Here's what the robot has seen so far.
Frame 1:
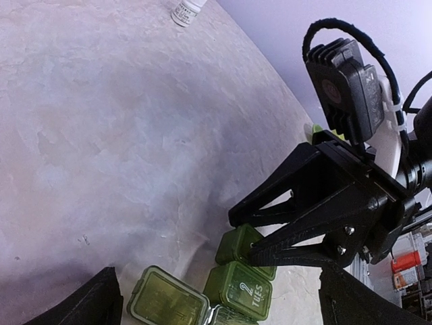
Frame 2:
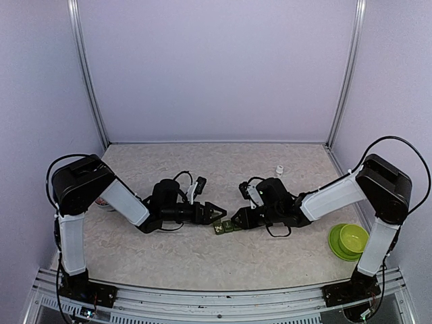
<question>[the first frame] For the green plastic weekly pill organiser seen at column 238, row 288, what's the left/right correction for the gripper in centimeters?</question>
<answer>Right 1.1 cm</answer>
